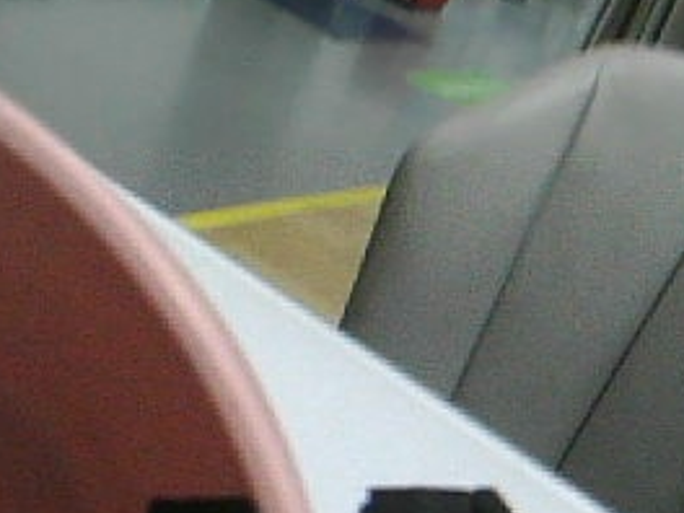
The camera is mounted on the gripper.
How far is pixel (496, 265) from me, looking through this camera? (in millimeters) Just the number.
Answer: 1134
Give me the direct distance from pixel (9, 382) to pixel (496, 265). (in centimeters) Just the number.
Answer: 100.0
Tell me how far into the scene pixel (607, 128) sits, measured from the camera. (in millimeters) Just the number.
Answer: 1124
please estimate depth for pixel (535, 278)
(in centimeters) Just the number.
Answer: 114.1
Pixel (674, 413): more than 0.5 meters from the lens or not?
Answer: yep
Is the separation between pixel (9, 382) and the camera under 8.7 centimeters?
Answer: nope
